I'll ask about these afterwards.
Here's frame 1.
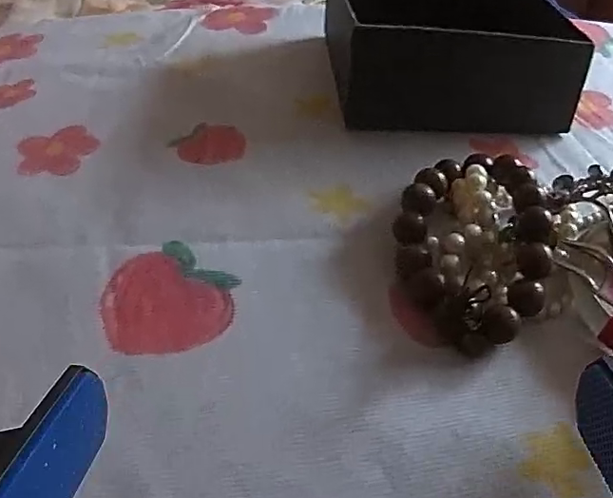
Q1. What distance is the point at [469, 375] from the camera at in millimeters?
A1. 184

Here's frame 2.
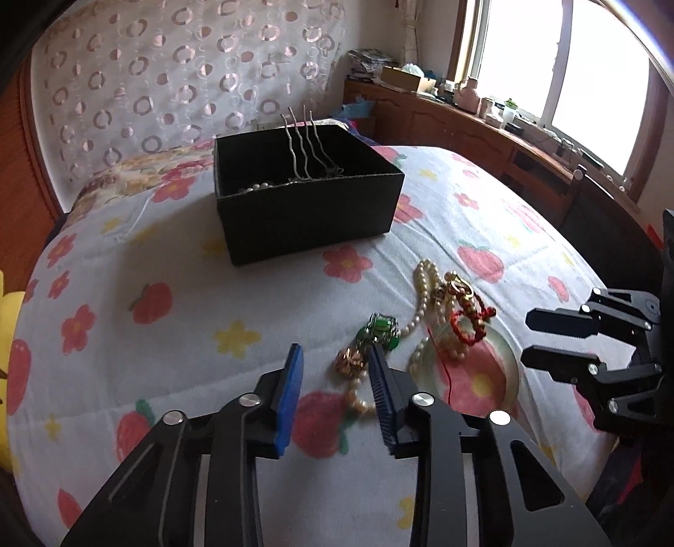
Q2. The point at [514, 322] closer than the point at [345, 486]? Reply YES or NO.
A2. NO.

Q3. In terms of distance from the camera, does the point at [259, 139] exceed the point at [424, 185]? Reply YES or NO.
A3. NO.

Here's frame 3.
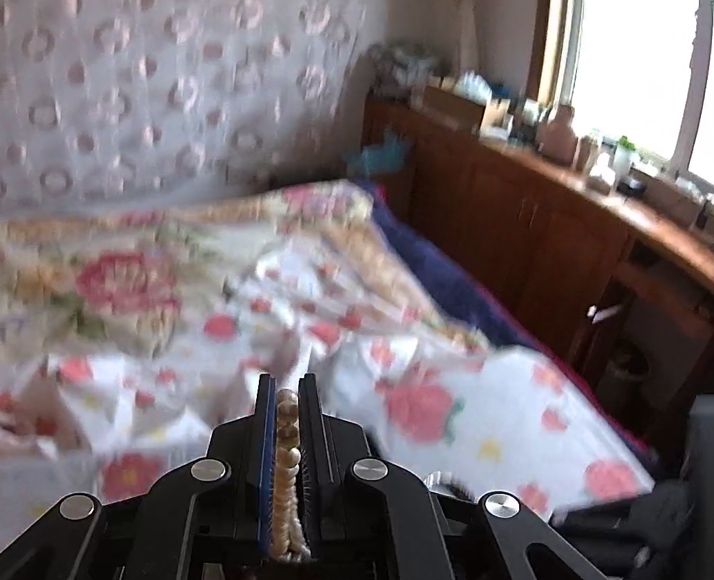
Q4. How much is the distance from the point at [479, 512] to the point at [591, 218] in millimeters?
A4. 1392

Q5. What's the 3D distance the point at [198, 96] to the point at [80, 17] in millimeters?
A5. 667

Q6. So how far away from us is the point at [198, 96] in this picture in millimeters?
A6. 1663

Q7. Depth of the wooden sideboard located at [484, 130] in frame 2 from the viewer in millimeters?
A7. 993

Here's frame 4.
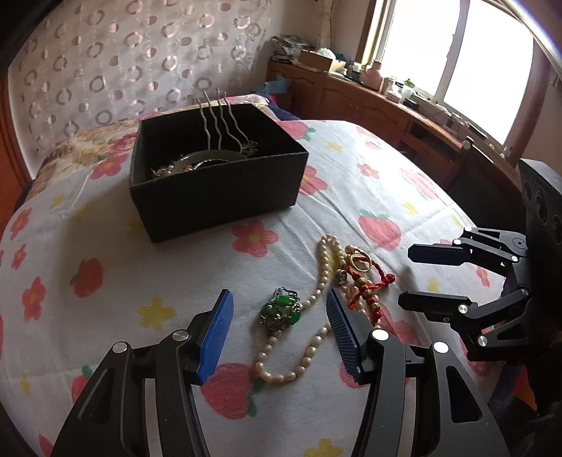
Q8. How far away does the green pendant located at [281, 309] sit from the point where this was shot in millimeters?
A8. 125

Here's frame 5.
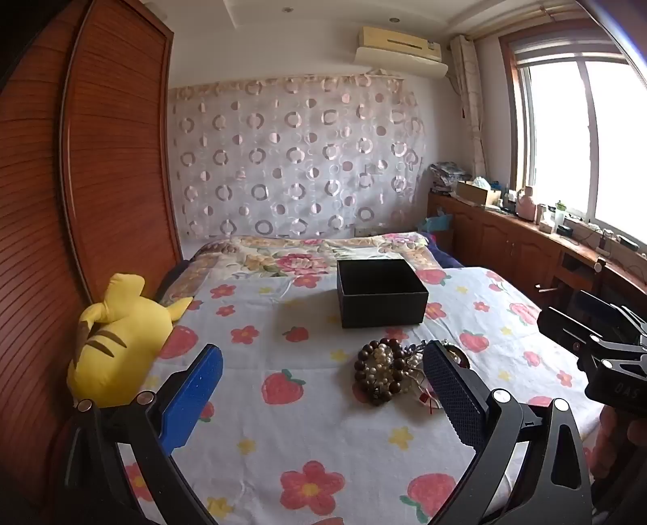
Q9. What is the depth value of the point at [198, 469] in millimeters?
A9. 157

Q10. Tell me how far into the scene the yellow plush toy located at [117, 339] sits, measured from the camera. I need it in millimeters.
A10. 433

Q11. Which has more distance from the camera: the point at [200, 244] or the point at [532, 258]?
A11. point at [200, 244]

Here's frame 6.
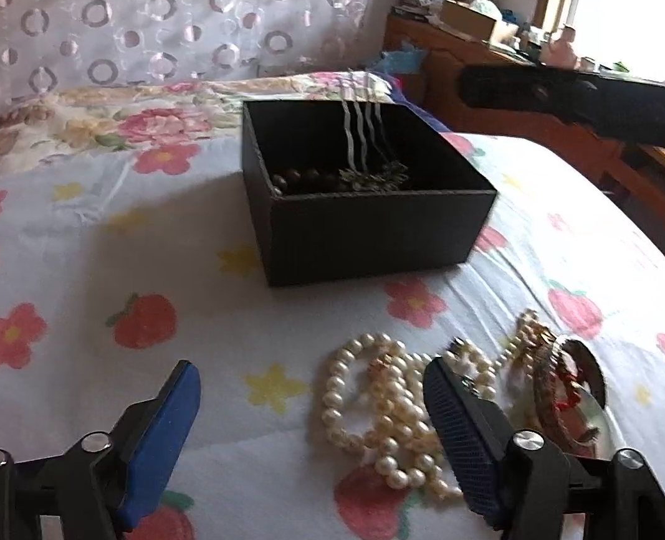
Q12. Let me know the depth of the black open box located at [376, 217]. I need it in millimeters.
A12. 181

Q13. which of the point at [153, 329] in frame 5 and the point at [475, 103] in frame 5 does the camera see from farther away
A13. point at [475, 103] in frame 5

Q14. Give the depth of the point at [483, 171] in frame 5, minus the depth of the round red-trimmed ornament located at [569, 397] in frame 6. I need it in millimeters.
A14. 1614

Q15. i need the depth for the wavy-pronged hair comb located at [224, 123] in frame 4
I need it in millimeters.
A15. 205

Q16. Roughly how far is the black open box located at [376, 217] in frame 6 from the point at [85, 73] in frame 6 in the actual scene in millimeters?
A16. 1989

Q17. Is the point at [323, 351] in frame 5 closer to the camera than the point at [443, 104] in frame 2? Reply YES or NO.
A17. YES.

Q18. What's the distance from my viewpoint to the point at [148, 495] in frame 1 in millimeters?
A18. 150

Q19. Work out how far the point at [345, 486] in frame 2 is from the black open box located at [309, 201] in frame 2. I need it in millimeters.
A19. 159

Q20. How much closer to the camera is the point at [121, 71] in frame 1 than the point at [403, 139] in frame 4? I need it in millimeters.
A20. 710

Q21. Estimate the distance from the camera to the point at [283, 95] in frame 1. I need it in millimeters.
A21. 312

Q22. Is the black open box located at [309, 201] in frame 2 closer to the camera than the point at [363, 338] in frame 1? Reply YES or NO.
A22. YES.

